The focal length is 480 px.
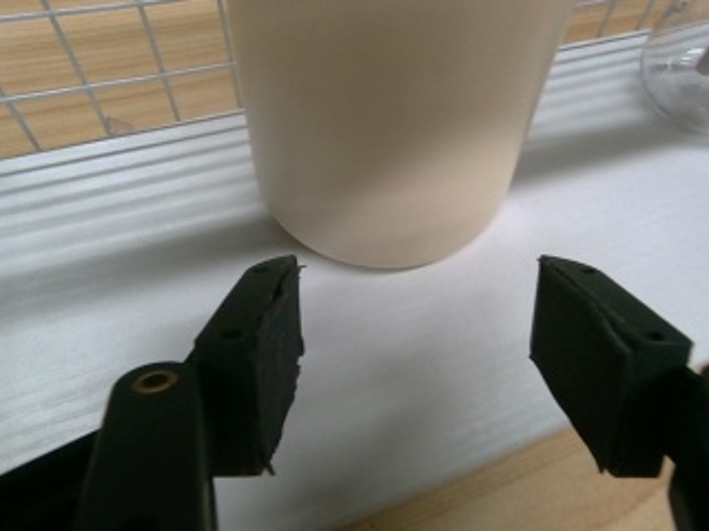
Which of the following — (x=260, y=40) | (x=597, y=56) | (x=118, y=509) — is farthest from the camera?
(x=597, y=56)

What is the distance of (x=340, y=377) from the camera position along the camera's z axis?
5.26 inches

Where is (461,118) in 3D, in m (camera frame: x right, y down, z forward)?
(0.024, -0.033, 0.107)

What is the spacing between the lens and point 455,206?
0.134 metres

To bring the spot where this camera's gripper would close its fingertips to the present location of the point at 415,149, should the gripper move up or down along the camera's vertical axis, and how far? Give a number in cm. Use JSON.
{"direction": "up", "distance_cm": 3.5}

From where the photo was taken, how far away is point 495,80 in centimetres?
10.1

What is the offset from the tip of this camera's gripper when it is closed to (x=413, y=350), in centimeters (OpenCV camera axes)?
(0.4, 1.7, 2.5)

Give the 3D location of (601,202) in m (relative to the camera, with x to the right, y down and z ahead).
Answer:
(0.090, -0.023, 0.171)

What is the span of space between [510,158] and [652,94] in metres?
0.115

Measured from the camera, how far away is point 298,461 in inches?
4.80

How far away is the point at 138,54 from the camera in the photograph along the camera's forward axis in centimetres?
23.6

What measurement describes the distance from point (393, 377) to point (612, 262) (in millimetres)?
85

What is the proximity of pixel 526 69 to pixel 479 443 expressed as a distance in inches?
3.64

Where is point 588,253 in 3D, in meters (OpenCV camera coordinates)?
(0.079, -0.004, 0.159)

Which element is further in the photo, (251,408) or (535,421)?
(535,421)

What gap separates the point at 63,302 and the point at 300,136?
8.9cm

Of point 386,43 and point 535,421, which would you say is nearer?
point 386,43

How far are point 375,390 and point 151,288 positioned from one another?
74mm

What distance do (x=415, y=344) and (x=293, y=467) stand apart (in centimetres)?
4.7

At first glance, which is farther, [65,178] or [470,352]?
[65,178]

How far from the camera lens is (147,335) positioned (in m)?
0.139

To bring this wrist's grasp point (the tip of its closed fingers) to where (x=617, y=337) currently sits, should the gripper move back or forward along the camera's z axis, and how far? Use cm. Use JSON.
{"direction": "back", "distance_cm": 4.0}

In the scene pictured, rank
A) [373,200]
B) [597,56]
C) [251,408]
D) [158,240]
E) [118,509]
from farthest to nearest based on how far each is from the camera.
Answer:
[597,56], [158,240], [373,200], [251,408], [118,509]

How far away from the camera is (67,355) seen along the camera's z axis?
135 millimetres

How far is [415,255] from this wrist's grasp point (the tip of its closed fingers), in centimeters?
3.5

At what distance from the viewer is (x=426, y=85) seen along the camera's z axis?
9.7 centimetres

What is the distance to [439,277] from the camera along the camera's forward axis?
15.2 centimetres
